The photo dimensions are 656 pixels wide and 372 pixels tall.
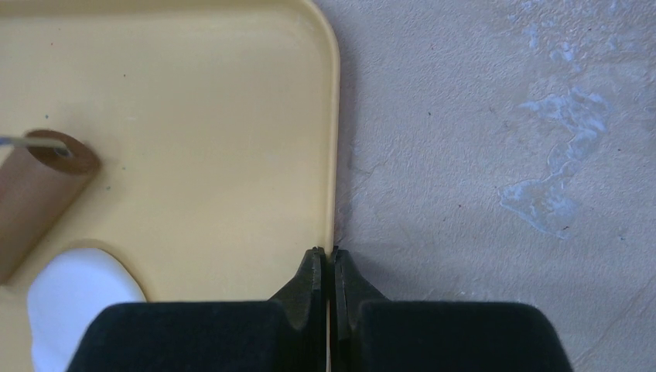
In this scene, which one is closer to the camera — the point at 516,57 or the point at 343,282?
the point at 343,282

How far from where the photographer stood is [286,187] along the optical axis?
0.504ft

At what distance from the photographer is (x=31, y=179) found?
148 millimetres

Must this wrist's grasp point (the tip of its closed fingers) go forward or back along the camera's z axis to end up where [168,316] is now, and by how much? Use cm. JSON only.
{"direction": "back", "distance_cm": 11.5}

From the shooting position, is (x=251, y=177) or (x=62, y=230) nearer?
(x=251, y=177)

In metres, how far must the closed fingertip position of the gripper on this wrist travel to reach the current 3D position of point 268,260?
0.032

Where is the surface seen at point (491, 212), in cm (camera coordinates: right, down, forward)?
(6.6, 0.9, 14.1)

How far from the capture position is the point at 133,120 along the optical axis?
0.164m

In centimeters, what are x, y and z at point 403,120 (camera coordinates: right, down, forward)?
(3.0, -3.0, 14.3)

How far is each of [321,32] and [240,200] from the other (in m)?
0.083

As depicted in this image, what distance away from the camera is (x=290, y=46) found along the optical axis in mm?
147

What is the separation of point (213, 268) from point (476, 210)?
0.126m

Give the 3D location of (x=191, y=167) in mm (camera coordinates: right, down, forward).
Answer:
(-69, -11, 161)

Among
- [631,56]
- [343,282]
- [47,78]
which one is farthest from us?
[47,78]

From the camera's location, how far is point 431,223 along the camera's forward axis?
146 mm

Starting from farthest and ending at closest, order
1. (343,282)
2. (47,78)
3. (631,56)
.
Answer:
(47,78) → (631,56) → (343,282)

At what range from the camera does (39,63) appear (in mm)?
171

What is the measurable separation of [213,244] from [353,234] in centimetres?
6.9

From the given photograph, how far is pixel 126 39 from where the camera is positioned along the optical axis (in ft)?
0.527

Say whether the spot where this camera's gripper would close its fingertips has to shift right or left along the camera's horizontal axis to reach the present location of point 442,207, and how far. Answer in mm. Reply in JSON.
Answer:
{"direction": "right", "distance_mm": 49}

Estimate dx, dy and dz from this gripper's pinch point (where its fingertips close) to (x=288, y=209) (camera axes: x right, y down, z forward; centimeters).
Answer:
(-1.9, -1.7, 0.6)

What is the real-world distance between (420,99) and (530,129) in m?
0.045

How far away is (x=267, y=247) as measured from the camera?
0.158m

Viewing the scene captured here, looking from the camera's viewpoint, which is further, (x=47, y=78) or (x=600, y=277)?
(x=47, y=78)

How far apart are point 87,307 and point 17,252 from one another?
0.045m

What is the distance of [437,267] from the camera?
0.147m

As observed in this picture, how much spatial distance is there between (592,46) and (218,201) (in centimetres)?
16.9
